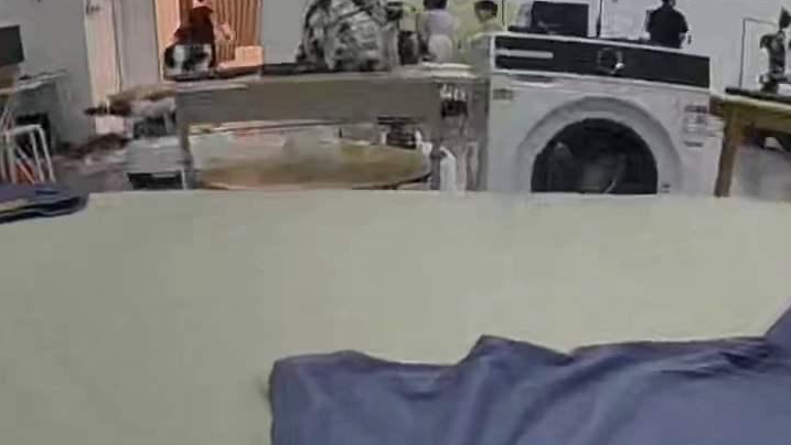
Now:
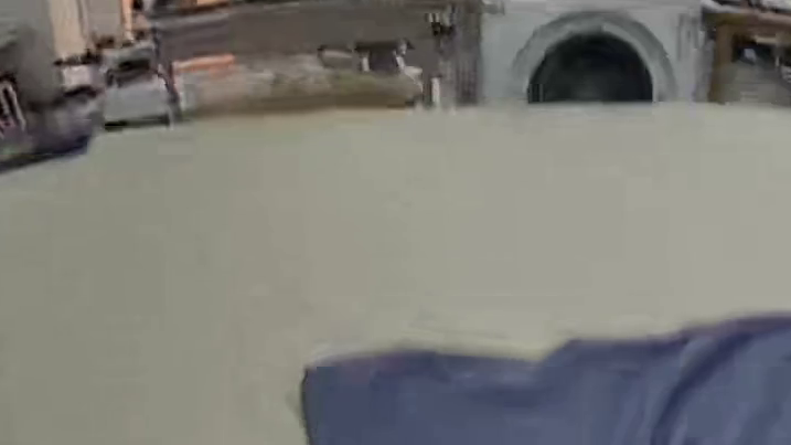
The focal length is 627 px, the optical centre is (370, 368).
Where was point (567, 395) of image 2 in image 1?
out of view
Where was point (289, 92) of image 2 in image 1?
[303, 160]
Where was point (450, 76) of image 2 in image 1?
[462, 155]
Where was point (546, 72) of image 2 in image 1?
[554, 156]
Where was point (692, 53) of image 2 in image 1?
[699, 142]
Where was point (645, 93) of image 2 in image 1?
[651, 181]
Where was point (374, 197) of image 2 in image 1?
[338, 276]
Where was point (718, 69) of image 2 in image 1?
[727, 158]
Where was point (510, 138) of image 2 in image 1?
[492, 223]
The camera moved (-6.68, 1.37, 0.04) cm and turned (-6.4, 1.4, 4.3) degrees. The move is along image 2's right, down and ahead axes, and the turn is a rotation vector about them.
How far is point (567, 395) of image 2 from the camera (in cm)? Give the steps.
Match in image 1: out of view, so can't triangulate
Estimated depth ≈ 38.7 cm
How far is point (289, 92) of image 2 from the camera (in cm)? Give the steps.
Match in image 1: (303, 160)
Lens distortion: too large to triangulate
Estimated depth ≈ 185.8 cm
